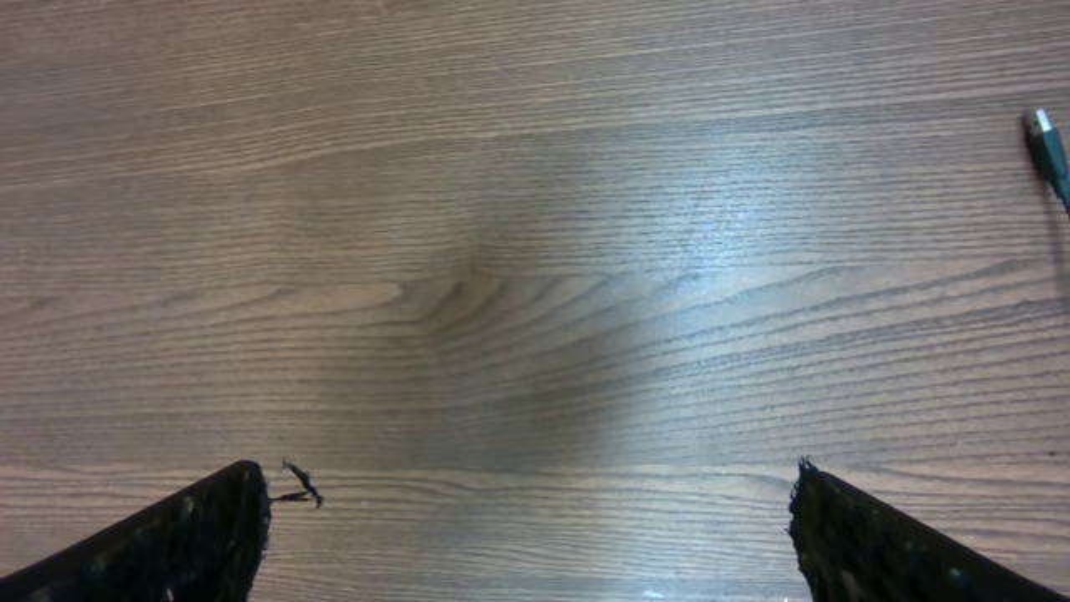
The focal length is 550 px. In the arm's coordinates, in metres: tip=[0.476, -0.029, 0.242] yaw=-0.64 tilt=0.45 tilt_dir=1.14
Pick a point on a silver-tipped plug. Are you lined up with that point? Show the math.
Silver-tipped plug: at (1044, 149)
Spot straight below the gripper: (574, 349)
Offset right in the image ≈ 0.263 m
Offset up in the image ≈ 0.119 m
Image right, in the arm's axes = (cos(yaw), sin(yaw)) = (cos(-0.64), sin(-0.64)) = (0.802, -0.597)
Image up, in the arm's axes = (-sin(yaw), cos(yaw)) = (0.597, 0.802)
Move = offset right × image right + offset up × image up = 0.263 × (0.802, -0.597) + 0.119 × (0.597, 0.802) = (0.282, -0.062) m
Goal = tip + move = (0.476, -0.029) + (0.282, -0.062) = (0.758, -0.091) m
Length of the move = √(0.282² + (-0.062)²) = 0.289 m
Lined up (within 0.02 m)? 0.289 ≥ 0.02, so no
